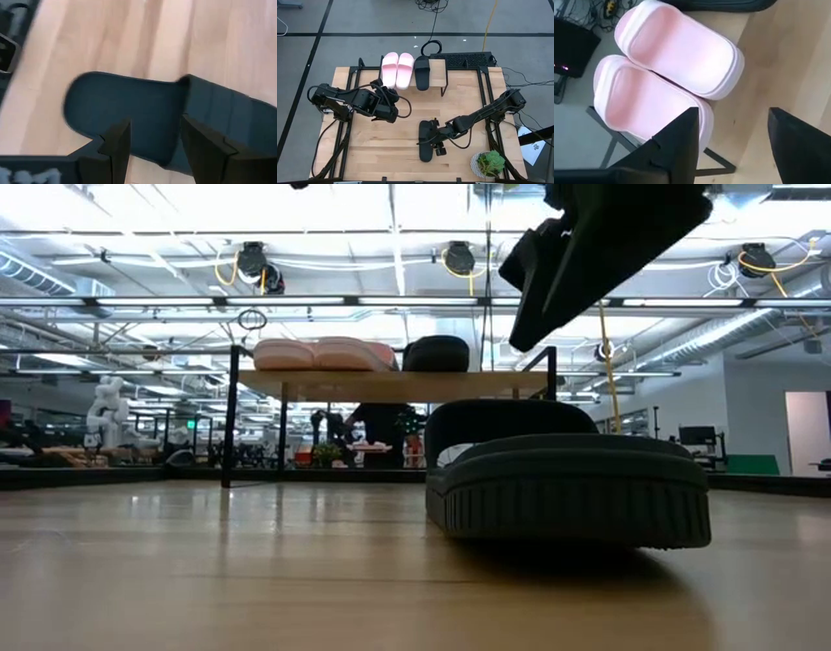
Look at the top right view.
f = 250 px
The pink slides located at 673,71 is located 22 cm from the end effector's fingertips.
